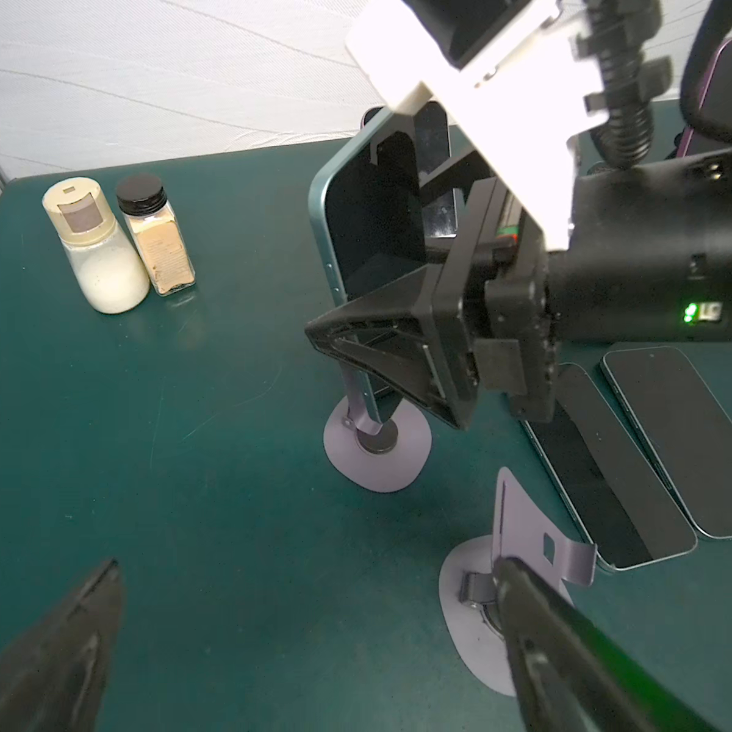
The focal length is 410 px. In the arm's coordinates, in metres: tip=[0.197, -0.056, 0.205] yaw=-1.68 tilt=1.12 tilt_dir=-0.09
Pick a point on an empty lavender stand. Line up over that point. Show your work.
Empty lavender stand: at (534, 545)
Going straight down, the gripper lands at: (314, 650)
Error right in the image ~ 0.112 m
Error up in the image ~ 0.034 m
Image right, in the arm's axes = (cos(yaw), sin(yaw)) = (cos(-1.68), sin(-1.68)) = (-0.109, -0.994)
Image up, in the arm's axes = (-sin(yaw), cos(yaw)) = (0.994, -0.109)
Move = error right * image right + error up * image up = 0.112 * (-0.109, -0.994) + 0.034 * (0.994, -0.109) = (0.022, -0.115) m
Goal = tip + move = (0.197, -0.056) + (0.022, -0.115) = (0.219, -0.171) m
Length of the move = sqrt(0.022**2 + (-0.115)**2) = 0.117 m
Lined up before moving (within 0.02 m)? 0.117 >= 0.02, so no
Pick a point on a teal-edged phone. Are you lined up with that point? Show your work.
Teal-edged phone: at (364, 241)
Going straight down, the gripper lands at: (314, 650)
Error right in the image ~ 0.027 m
Error up in the image ~ 0.125 m
Image right, in the arm's axes = (cos(yaw), sin(yaw)) = (cos(-1.68), sin(-1.68)) = (-0.109, -0.994)
Image up, in the arm's axes = (-sin(yaw), cos(yaw)) = (0.994, -0.109)
Move = error right * image right + error up * image up = 0.027 * (-0.109, -0.994) + 0.125 * (0.994, -0.109) = (0.121, -0.040) m
Goal = tip + move = (0.197, -0.056) + (0.121, -0.040) = (0.318, -0.096) m
Length of the move = sqrt(0.121**2 + (-0.040)**2) = 0.127 m
Lined up (within 0.02 m)? 0.127 >= 0.02, so no
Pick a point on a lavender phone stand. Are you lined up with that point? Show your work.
Lavender phone stand: at (378, 447)
Going straight down, the gripper lands at: (314, 650)
Error right in the image ~ 0.053 m
Error up in the image ~ 0.123 m
Image right, in the arm's axes = (cos(yaw), sin(yaw)) = (cos(-1.68), sin(-1.68)) = (-0.109, -0.994)
Image up, in the arm's axes = (-sin(yaw), cos(yaw)) = (0.994, -0.109)
Move = error right * image right + error up * image up = 0.053 * (-0.109, -0.994) + 0.123 * (0.994, -0.109) = (0.116, -0.066) m
Goal = tip + move = (0.197, -0.056) + (0.116, -0.066) = (0.313, -0.122) m
Length of the move = sqrt(0.116**2 + (-0.066)**2) = 0.133 m
Lined up (within 0.02 m)? 0.133 >= 0.02, so no
